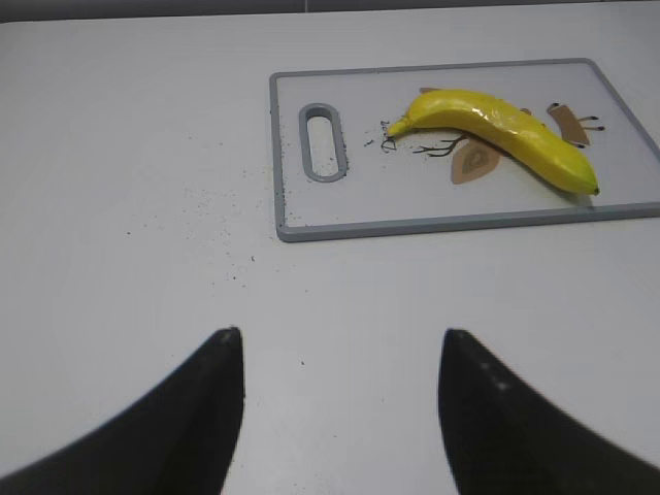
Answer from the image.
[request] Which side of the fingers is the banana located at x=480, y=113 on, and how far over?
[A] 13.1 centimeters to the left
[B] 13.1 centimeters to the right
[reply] B
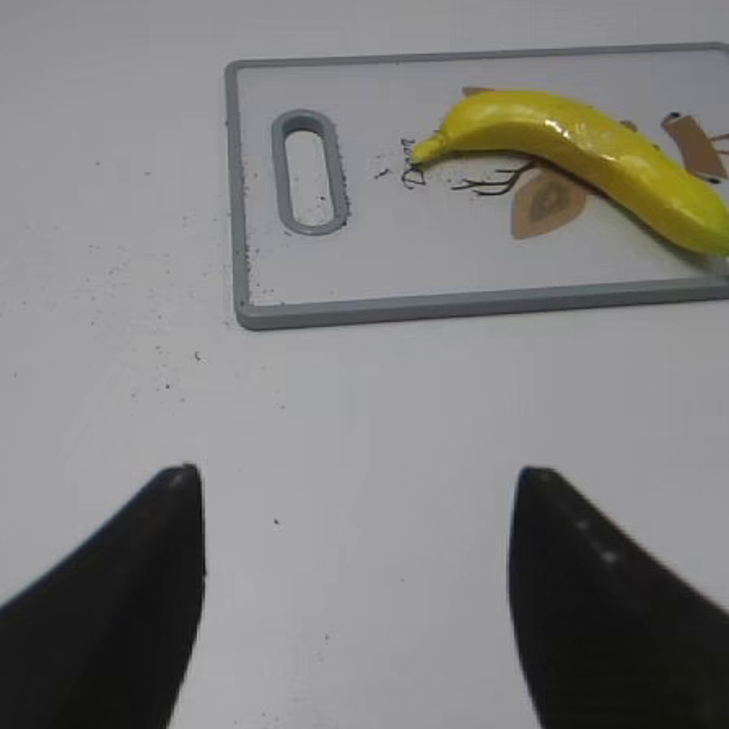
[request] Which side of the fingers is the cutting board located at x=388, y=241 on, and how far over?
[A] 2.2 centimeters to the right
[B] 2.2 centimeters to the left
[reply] A
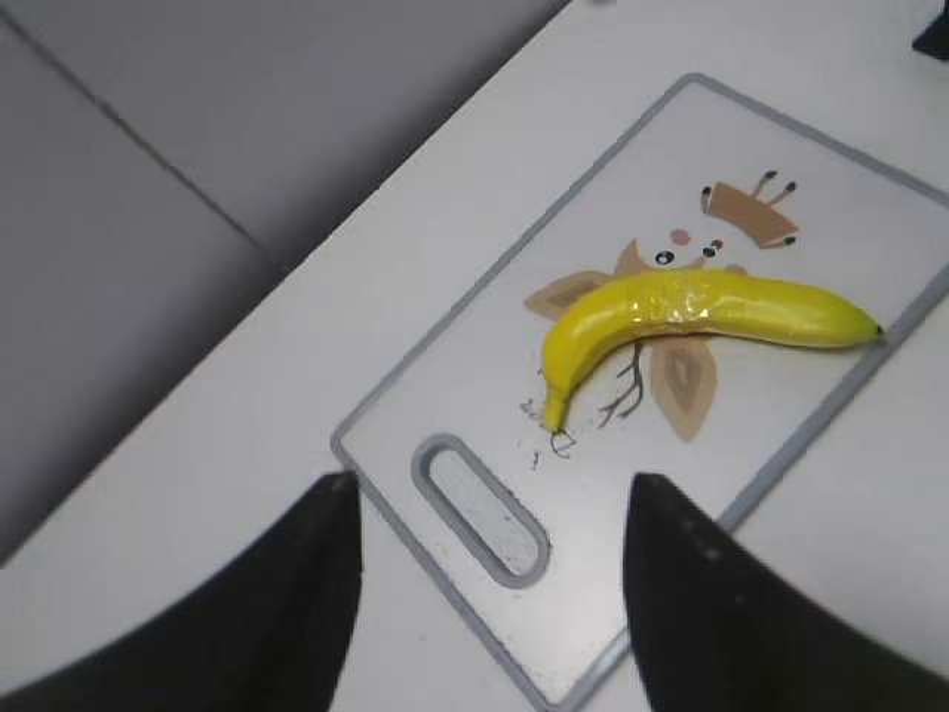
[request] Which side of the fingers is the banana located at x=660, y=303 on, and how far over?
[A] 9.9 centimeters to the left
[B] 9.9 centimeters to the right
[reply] B
